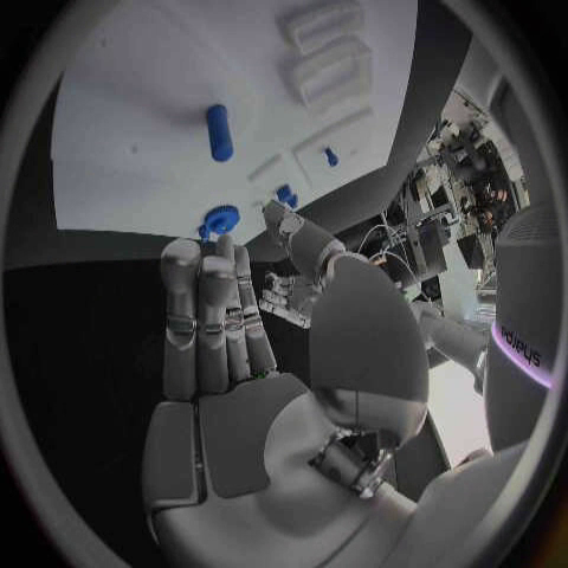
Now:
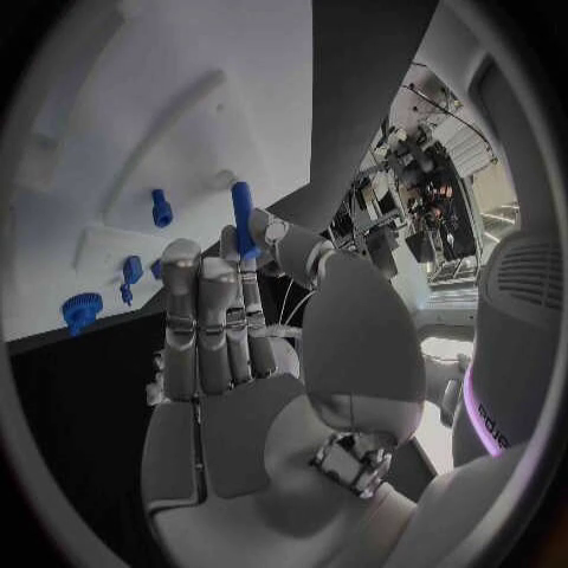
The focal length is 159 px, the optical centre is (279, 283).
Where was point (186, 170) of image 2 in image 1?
[342, 143]
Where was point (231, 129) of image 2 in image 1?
[365, 131]
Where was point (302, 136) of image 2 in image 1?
[389, 138]
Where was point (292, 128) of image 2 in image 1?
[386, 134]
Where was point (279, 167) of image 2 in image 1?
[374, 153]
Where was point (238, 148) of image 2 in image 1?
[363, 139]
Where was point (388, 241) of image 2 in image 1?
[439, 236]
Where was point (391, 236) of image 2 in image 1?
[442, 231]
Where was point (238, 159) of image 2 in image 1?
[361, 144]
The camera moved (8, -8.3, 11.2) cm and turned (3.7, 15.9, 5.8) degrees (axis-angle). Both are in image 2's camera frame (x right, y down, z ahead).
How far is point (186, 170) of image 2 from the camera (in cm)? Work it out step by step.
Match in image 1: (342, 143)
Lens distortion: too large to triangulate
Depth by eye ≈ 8.5 cm
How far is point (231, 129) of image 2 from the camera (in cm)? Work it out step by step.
Match in image 1: (365, 131)
Lens distortion: too large to triangulate
Depth by eye ≈ 7.8 cm
